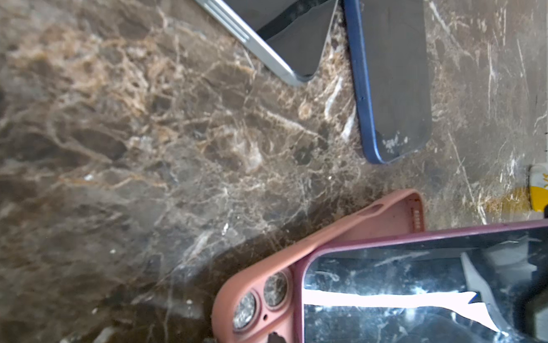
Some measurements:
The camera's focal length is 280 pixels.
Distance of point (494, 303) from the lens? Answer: It's about 142 mm away.
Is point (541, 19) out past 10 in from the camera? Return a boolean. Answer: True
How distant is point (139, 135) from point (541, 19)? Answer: Estimated: 607 mm.
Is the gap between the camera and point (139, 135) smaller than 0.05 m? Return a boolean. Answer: False
